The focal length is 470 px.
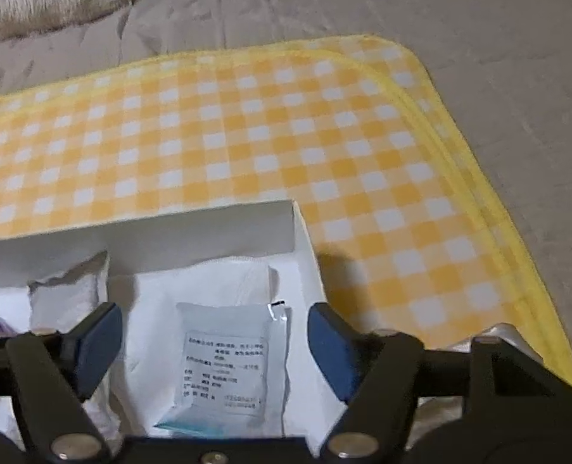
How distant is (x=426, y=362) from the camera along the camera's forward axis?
3.58 inches

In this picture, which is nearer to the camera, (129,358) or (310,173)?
(129,358)

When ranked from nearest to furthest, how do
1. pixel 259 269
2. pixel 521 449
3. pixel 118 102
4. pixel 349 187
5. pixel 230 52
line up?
1. pixel 521 449
2. pixel 259 269
3. pixel 349 187
4. pixel 118 102
5. pixel 230 52

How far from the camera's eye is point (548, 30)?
480mm

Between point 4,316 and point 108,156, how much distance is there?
0.571 feet

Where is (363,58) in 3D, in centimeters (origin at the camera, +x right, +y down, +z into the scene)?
(8.3, -17.4, 45.4)

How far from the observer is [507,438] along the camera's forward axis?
0.058 metres

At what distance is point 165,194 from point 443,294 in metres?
0.220

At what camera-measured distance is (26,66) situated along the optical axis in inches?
20.88

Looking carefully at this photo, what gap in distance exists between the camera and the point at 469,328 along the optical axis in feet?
0.896

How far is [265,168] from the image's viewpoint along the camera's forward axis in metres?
0.374

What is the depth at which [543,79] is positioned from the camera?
421 millimetres

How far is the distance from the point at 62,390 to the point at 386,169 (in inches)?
12.85

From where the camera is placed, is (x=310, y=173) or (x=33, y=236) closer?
(x=33, y=236)

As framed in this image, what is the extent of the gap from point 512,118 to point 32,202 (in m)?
0.437

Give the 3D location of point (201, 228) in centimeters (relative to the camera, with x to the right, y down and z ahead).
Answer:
(-5.3, -0.2, 29.3)

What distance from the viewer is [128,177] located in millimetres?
379

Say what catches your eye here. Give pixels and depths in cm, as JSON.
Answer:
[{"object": "small pale blue sachet", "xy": [223, 369], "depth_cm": 25.5}, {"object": "white open box", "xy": [208, 227], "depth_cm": 29.3}, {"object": "long grey-white pouch", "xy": [73, 287], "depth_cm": 28.4}, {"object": "grey bed", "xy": [525, 21], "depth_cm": 49.4}, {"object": "yellow checked cloth", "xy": [177, 141], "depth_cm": 40.1}]
